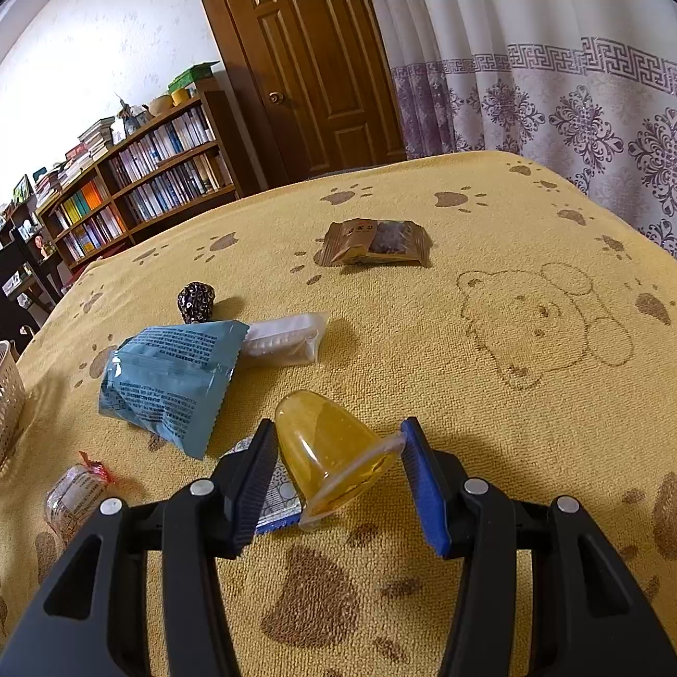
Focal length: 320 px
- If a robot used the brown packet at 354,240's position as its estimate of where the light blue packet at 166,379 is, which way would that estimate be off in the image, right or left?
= right
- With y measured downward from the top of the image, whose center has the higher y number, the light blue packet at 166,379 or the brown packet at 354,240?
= the light blue packet
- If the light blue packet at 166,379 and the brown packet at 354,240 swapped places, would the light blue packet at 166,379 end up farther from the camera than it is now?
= yes
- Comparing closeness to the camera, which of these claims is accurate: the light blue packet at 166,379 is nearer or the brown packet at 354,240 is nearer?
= the light blue packet is nearer
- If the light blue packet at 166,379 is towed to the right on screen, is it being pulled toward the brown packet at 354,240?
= yes
